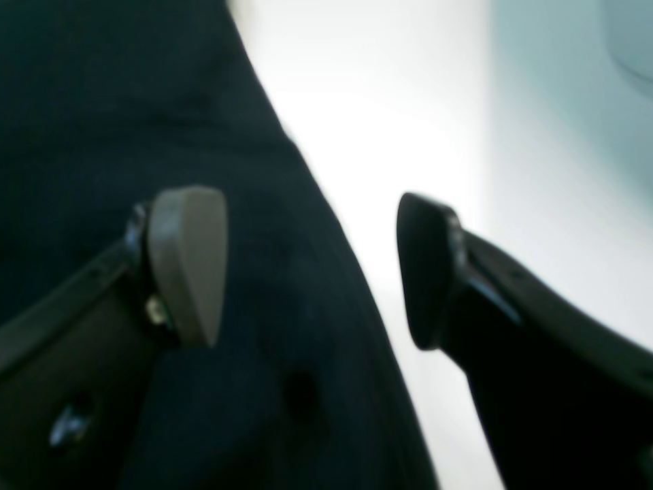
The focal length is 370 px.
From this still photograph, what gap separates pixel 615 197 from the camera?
200 millimetres

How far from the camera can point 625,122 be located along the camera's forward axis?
0.684 feet

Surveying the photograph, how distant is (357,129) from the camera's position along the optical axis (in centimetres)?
20.4

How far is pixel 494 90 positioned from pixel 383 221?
0.098 metres

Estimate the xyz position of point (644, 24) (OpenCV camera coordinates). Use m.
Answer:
(0.182, -0.127, 0.219)

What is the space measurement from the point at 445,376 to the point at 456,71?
164 millimetres

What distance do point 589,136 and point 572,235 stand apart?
2.25 inches

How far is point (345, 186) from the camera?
0.196 m

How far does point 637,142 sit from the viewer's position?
0.677ft

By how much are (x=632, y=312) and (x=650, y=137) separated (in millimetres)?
96

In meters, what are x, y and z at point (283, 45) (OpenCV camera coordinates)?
(-0.025, -0.114, 0.212)

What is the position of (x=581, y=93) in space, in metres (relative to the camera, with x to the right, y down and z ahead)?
(0.140, -0.083, 0.211)

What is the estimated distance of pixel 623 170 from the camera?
0.203 metres

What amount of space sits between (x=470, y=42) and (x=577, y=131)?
0.077 metres

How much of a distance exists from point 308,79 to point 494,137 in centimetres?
10.7

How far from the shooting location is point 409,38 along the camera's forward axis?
215 millimetres

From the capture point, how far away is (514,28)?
217mm

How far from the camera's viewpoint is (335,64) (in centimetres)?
21.1
